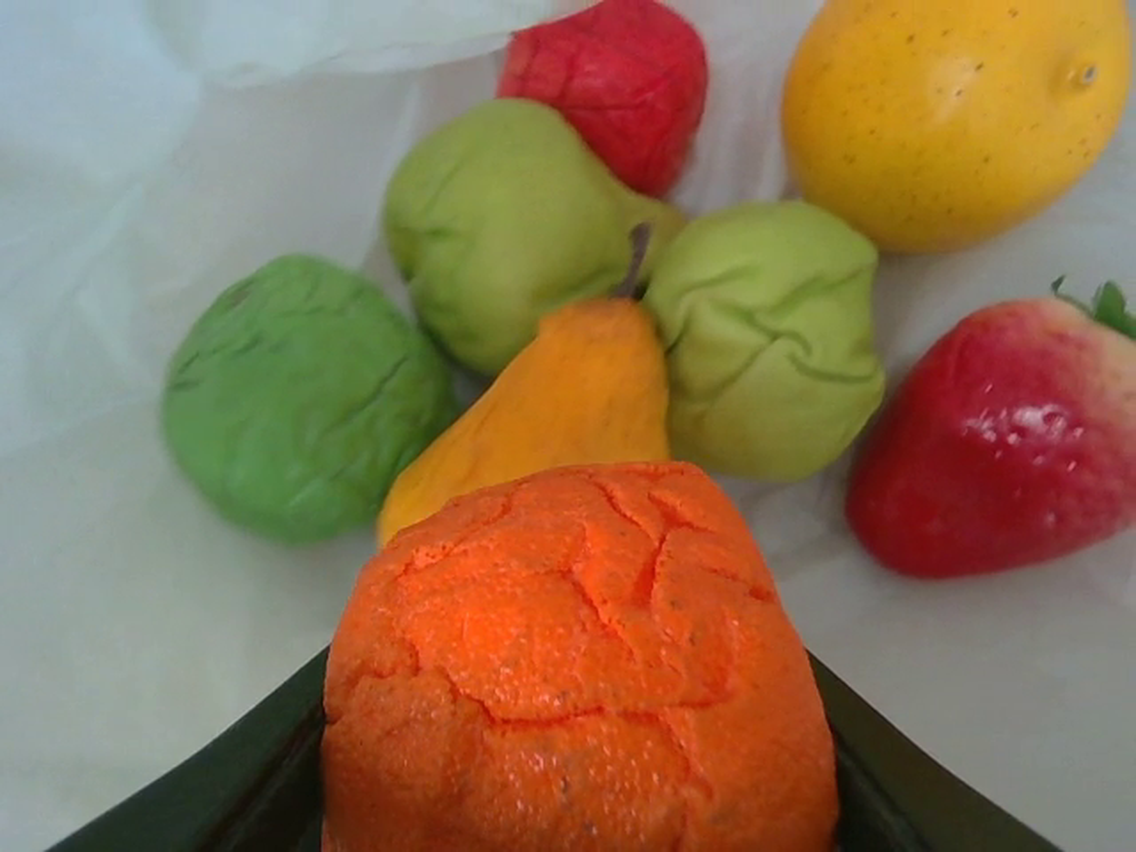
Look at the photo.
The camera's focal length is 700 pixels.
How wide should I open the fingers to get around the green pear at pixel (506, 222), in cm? Roughly 6.2 centimetres.
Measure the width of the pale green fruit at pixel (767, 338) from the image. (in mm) Looks like 47 millimetres.
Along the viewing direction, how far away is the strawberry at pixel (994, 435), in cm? Roughly 15.7 centimetres from the viewpoint.
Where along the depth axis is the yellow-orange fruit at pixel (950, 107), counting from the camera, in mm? Somewhere near 157 millimetres.
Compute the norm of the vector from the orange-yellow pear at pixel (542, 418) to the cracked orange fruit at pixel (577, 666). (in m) Around 0.082 metres.
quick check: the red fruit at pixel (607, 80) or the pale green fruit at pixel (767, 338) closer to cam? It looks like the pale green fruit is nearer.
